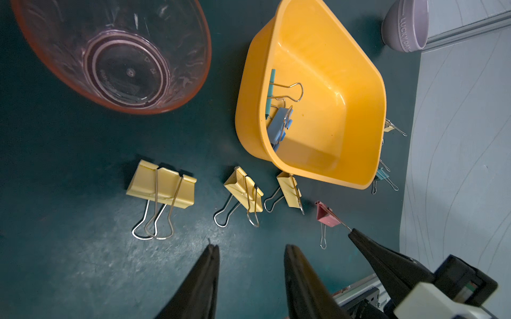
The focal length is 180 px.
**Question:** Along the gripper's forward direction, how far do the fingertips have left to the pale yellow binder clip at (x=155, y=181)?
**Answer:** About 2.4in.

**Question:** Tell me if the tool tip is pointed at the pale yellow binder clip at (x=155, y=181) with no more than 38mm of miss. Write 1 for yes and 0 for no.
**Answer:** 0

